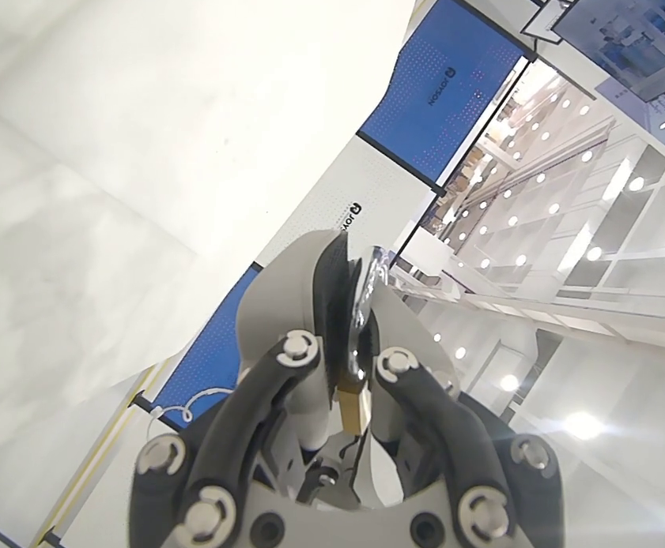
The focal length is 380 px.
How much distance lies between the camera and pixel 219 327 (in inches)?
124.59

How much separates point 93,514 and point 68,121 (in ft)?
17.430

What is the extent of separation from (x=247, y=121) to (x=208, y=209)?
0.090m

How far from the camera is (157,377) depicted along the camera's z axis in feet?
11.097

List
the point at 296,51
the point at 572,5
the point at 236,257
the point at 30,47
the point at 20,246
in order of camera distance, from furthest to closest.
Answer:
the point at 572,5 → the point at 236,257 → the point at 296,51 → the point at 20,246 → the point at 30,47

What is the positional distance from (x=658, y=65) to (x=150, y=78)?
111.19 inches

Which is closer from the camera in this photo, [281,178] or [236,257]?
[281,178]

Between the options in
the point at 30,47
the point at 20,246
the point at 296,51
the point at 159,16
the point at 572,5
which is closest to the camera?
the point at 30,47

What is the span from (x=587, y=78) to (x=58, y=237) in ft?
12.638

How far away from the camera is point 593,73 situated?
278.5 cm

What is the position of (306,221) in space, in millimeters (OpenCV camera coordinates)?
(-216, -440, 3184)

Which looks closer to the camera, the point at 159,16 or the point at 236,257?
the point at 159,16

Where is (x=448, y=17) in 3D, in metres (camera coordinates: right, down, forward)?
(0.992, -2.204, 3.098)

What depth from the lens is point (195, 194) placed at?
296mm

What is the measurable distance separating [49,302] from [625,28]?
2786 mm

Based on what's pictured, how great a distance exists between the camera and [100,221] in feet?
0.717

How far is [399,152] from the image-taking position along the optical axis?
3162mm

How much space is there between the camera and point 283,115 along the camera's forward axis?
33.3 centimetres

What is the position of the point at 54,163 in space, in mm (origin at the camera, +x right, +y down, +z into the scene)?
(-119, -47, 163)

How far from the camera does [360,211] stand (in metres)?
3.170

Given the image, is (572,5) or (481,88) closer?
(572,5)

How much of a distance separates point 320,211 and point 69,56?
308.3cm

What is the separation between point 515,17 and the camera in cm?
292.7
